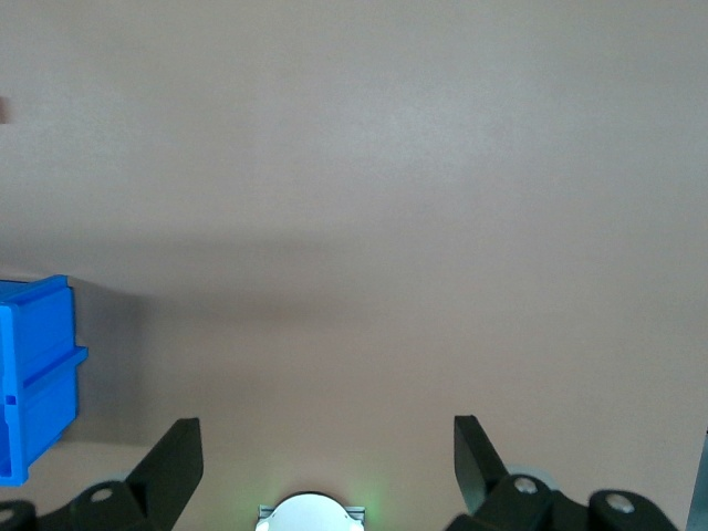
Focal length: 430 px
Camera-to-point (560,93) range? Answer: approximately 23.8 inches
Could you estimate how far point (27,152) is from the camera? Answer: approximately 24.2 inches
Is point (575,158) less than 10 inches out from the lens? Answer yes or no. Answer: no
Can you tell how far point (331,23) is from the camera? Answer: approximately 22.9 inches
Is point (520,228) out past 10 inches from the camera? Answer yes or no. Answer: yes
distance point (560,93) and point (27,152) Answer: approximately 30.4 inches
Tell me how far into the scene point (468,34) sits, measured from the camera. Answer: approximately 23.1 inches
